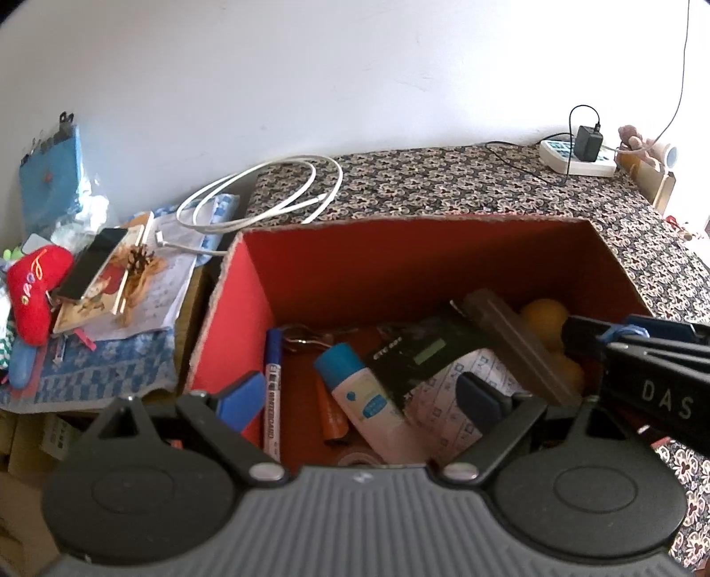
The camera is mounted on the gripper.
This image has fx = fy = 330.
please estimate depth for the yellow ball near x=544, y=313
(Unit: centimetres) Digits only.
25.3
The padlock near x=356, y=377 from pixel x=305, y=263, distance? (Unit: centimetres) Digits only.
No padlock in view.
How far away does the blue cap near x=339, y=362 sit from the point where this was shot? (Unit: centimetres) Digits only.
25.9
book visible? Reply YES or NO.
YES.
